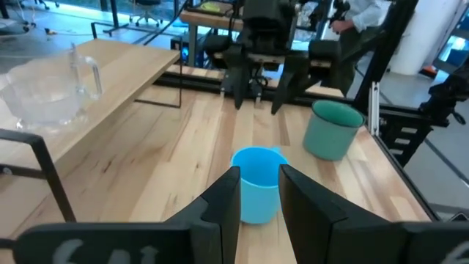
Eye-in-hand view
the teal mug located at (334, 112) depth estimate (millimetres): 535
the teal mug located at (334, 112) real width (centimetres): 9.3
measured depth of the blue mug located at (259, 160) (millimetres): 374
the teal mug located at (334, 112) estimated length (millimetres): 132
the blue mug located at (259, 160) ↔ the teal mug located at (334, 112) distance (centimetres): 26.2
